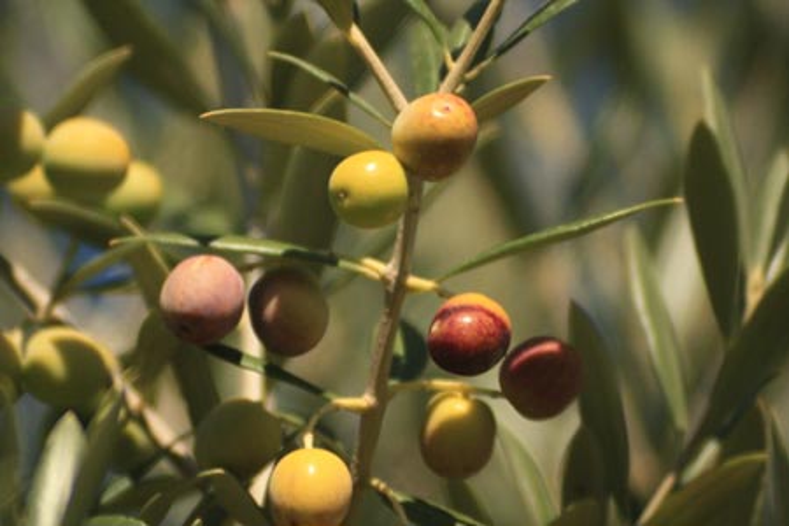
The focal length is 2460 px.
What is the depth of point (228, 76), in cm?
56.8
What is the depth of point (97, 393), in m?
0.473
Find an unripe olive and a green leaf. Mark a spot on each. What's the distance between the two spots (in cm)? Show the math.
Unripe olive: at (67, 369), depth ≈ 46.0 cm
Green leaf: at (553, 235), depth ≈ 42.9 cm
Gap across the image ≈ 9.2 cm
Depth gap = 46.0 - 42.9 = 3.1 cm
Straight-line distance = sqrt(gap across the image^2 + depth gap^2) = sqrt(9.2^2 + 3.1^2) = 9.7 cm
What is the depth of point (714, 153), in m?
0.489
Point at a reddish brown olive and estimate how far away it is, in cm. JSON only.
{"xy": [469, 334], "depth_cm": 42.1}
